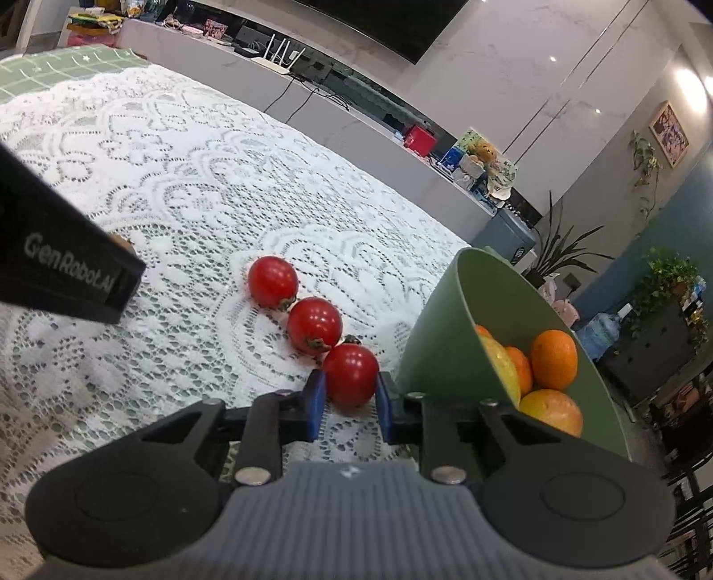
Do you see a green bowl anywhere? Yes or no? Yes
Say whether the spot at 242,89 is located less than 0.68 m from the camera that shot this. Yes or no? No
